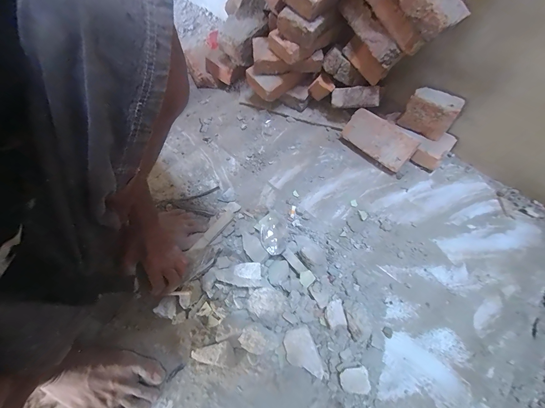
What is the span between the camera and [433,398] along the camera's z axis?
16.95 inches

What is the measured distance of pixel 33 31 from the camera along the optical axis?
17.9 centimetres

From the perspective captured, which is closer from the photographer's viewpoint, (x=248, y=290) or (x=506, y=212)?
(x=248, y=290)

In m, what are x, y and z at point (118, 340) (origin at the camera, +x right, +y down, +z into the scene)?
(-0.269, 0.238, 0.456)

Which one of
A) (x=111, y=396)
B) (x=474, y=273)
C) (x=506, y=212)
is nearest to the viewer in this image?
(x=111, y=396)

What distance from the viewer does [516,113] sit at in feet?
1.736

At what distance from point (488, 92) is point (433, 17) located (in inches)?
7.96

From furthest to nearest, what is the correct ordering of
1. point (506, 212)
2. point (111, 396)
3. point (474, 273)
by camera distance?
1. point (506, 212)
2. point (474, 273)
3. point (111, 396)

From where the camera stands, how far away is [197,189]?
62.6 centimetres

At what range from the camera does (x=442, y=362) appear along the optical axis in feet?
1.494

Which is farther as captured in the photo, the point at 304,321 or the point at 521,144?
the point at 521,144

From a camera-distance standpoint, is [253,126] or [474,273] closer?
[474,273]

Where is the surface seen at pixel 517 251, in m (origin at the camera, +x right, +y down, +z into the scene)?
(0.521, 0.102, 0.556)

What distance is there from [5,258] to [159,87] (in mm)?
212

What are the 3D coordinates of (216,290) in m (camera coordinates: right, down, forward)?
(-0.106, 0.164, 0.491)

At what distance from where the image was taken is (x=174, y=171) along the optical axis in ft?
2.143

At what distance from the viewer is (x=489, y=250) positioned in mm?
558

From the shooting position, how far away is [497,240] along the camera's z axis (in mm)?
568

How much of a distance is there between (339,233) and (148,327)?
418 millimetres

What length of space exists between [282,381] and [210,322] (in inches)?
6.29

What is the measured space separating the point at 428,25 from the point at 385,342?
0.573m

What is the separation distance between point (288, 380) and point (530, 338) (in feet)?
1.513

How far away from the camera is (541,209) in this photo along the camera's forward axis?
59.4 cm
